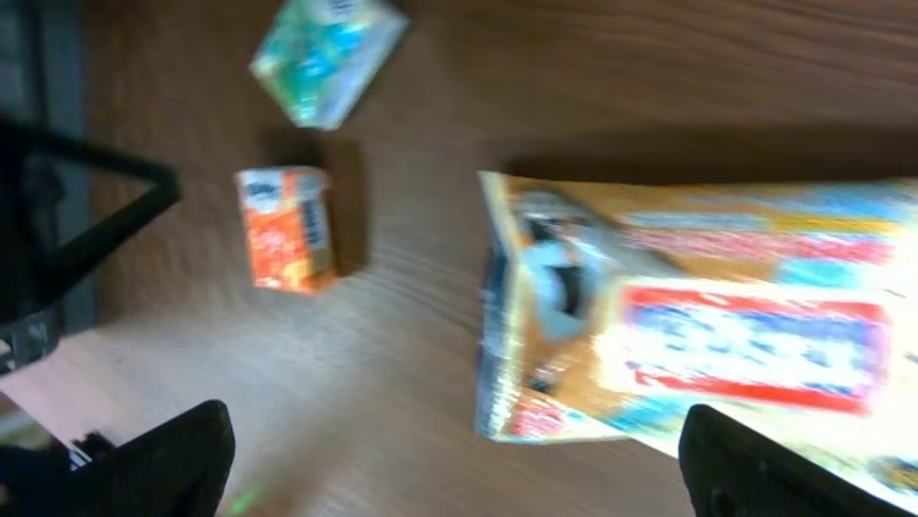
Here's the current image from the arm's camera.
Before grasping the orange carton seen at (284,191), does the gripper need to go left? Yep
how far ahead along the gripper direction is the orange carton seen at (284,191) The orange carton seen at (284,191) is 0.183 m ahead.
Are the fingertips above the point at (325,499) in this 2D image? Yep.
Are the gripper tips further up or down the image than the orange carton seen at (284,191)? The gripper tips are further down in the image.
